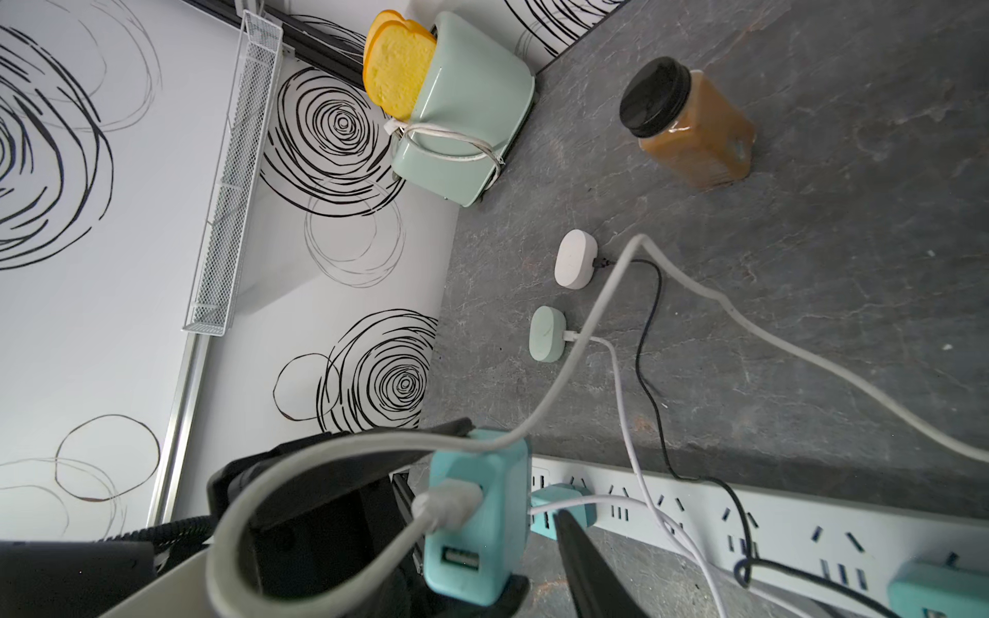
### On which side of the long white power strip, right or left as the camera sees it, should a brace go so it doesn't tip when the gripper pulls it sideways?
Left

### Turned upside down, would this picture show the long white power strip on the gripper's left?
Yes

